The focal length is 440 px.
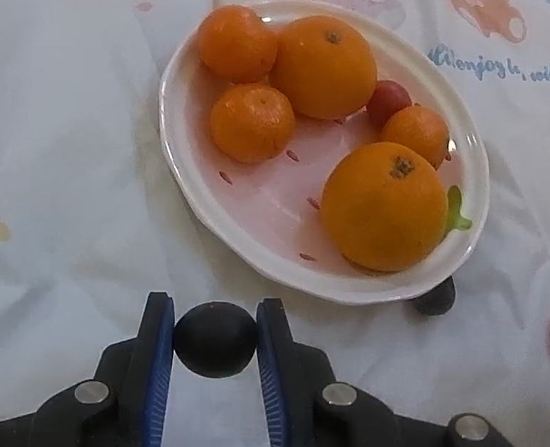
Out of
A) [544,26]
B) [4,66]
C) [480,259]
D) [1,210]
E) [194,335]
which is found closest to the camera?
[194,335]

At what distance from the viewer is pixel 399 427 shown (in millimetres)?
73

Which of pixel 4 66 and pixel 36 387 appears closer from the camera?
pixel 36 387

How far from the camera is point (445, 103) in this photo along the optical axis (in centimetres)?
27.2

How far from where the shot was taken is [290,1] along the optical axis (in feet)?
0.86

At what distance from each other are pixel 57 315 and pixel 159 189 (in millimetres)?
76

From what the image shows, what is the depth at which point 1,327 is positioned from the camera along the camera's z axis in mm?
150

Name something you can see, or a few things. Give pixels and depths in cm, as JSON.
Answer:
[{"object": "white cloth", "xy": [39, 84], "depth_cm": 20.3}]

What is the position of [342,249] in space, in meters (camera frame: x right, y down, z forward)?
(0.032, 0.012, 0.206)

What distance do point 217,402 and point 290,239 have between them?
87 mm

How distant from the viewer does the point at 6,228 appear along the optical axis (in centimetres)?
16.7

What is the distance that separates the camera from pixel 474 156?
0.839 ft

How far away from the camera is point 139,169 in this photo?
0.20 m

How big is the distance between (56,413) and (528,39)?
45.6 centimetres

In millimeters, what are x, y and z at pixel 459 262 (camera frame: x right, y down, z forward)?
(97, 21, 216)

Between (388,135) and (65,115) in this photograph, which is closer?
(65,115)

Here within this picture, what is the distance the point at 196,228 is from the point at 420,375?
0.443ft

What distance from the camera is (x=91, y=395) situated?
7.5 cm
